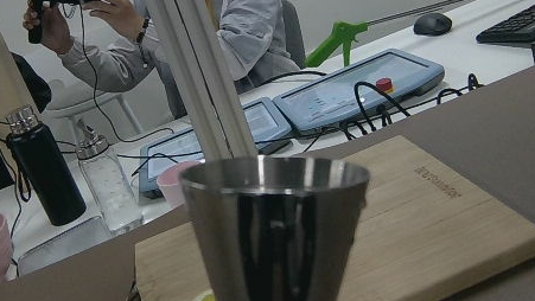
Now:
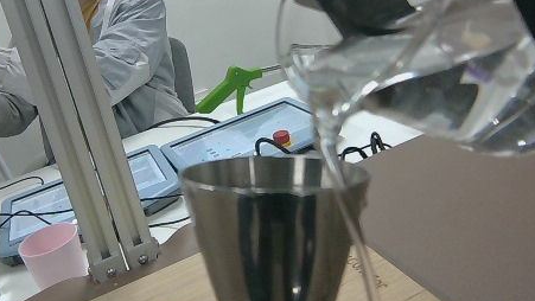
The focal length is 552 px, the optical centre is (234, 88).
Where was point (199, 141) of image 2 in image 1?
[308, 92]
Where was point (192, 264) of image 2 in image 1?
hidden
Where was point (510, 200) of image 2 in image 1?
out of view
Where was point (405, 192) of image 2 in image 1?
[491, 124]
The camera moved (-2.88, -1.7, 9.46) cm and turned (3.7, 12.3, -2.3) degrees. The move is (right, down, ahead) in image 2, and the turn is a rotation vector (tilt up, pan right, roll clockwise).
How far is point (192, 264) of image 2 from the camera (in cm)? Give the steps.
Same point in image 1: hidden, so can't triangulate
Depth by eye ≈ 51.6 cm
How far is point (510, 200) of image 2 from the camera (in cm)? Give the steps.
Same point in image 1: out of view, so can't triangulate
Depth by eye ≈ 52.5 cm
